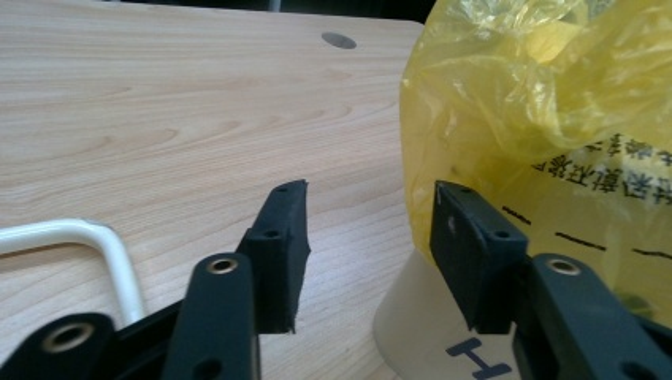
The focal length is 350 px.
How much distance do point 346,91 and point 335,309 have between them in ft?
0.827

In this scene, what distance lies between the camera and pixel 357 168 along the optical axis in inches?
11.14

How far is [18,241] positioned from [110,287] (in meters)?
0.046

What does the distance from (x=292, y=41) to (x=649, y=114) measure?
40.9 centimetres

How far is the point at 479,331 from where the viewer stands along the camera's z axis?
0.078 metres

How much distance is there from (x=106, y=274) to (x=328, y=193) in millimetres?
142

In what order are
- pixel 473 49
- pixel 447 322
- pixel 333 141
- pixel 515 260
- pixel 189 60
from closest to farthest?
pixel 515 260, pixel 473 49, pixel 447 322, pixel 333 141, pixel 189 60

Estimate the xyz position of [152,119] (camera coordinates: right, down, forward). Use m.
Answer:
(-0.138, -0.054, 0.257)

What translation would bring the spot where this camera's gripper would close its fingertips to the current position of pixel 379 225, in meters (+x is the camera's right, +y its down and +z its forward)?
(0.021, 0.017, 0.131)

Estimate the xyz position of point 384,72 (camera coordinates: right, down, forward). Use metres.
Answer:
(0.060, -0.151, 0.437)

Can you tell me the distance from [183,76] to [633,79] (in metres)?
0.318

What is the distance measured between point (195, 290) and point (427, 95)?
88 mm

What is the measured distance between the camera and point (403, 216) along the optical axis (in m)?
0.258

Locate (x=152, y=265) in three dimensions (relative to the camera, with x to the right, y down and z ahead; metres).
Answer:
(-0.096, 0.039, 0.179)

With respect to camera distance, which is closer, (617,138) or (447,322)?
(617,138)

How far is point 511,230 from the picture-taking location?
7.4 cm

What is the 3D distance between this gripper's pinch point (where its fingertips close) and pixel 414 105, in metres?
0.041

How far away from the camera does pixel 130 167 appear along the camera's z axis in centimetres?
22.0

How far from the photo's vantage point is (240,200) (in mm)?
226

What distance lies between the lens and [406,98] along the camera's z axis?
0.411 ft

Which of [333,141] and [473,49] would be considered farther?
[333,141]

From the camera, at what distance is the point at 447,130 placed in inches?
3.97

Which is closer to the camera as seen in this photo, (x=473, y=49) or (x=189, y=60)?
(x=473, y=49)

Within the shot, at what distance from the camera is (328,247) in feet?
0.716

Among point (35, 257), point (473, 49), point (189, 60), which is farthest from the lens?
point (189, 60)

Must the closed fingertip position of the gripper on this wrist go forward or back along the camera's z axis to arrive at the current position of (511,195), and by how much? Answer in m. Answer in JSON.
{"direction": "back", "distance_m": 0.023}

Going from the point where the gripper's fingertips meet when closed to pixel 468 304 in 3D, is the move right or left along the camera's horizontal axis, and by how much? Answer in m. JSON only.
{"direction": "right", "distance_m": 0.021}
